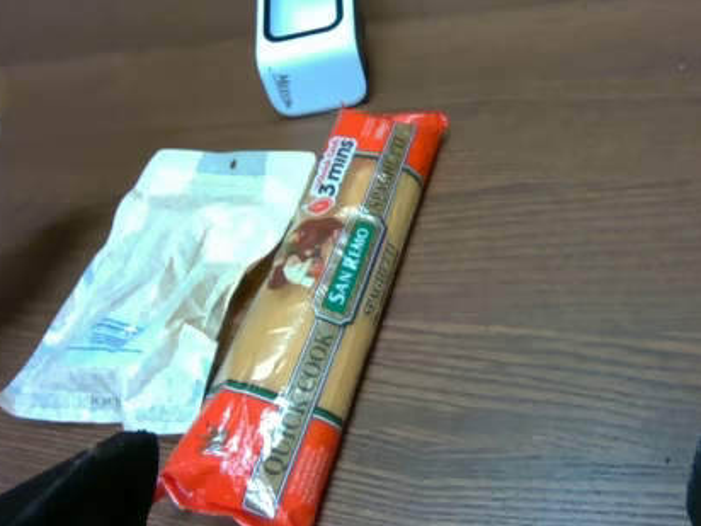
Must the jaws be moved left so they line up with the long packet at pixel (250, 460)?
Yes.
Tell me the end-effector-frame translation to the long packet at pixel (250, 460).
Left by 3.2 inches, then down by 4.9 inches, then forward by 5.0 inches.
